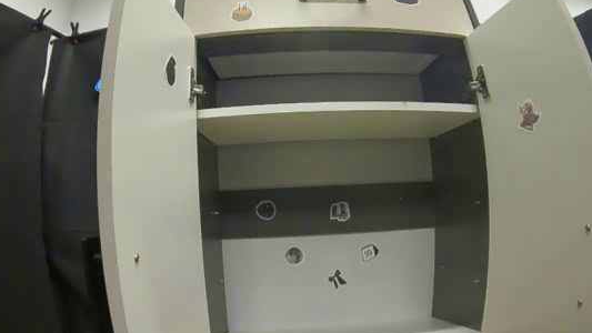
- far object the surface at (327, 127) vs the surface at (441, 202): surface at (441, 202)
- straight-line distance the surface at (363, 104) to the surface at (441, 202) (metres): 0.321
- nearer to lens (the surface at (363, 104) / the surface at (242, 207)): surface at (363, 104)
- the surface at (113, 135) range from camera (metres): 0.248
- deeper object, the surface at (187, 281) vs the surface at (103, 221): surface at (187, 281)
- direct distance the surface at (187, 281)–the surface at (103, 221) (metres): 0.191
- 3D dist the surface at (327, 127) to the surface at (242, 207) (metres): 0.254
